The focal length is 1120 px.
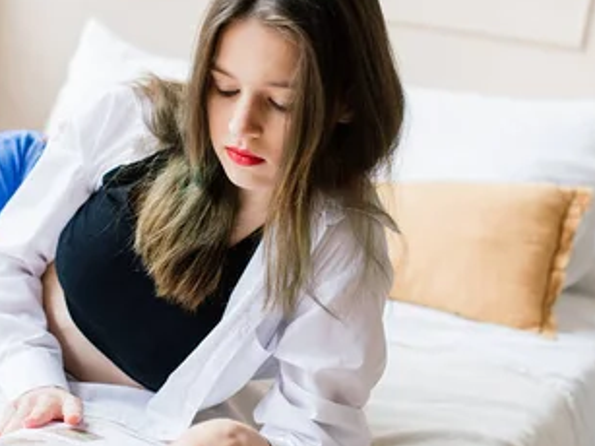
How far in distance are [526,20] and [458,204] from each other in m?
0.60

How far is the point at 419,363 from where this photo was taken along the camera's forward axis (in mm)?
1847

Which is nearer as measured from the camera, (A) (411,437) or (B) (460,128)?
(A) (411,437)

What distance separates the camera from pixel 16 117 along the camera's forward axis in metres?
3.29

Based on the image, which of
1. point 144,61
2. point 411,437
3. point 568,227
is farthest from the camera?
point 144,61

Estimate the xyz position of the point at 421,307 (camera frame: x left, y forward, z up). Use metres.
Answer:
(-0.24, 2.23, -0.17)

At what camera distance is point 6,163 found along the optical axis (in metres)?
1.53

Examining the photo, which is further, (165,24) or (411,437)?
(165,24)

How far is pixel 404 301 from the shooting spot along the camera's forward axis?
2.24 m

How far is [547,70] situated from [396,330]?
2.85 feet

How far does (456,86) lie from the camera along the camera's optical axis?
266 cm

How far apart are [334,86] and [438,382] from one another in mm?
714

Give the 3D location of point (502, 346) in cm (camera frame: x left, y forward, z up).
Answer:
(-37, 202, -22)

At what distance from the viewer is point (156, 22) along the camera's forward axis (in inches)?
119

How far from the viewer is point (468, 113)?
2441 mm

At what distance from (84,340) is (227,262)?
0.24 metres

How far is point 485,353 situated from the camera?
1.96 meters

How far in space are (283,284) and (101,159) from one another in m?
0.36

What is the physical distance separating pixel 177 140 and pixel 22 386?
359 millimetres

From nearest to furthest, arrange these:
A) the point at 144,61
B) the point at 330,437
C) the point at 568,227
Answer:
1. the point at 330,437
2. the point at 568,227
3. the point at 144,61

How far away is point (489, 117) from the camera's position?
7.95ft

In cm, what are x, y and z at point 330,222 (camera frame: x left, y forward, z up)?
(-4, 126, 0)

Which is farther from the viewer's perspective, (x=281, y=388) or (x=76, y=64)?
(x=76, y=64)
